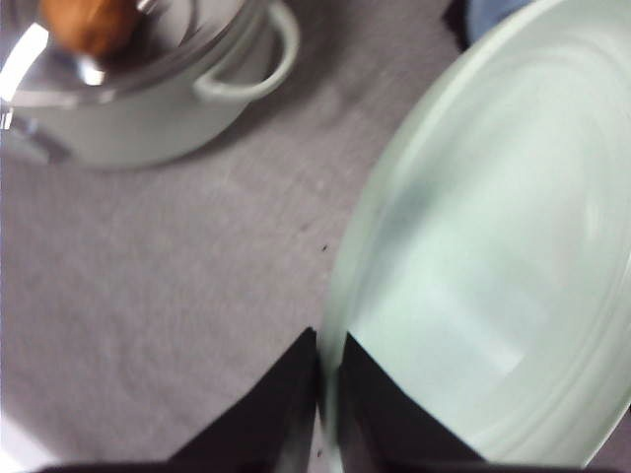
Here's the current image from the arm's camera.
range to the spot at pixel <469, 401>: 0.168 metres
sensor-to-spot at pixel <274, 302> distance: 0.361 metres
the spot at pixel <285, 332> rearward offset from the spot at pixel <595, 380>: 0.168 metres
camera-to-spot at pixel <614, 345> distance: 0.194 metres
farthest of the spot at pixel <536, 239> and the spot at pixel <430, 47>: The spot at pixel <430, 47>
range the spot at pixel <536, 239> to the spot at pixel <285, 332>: 0.238 metres
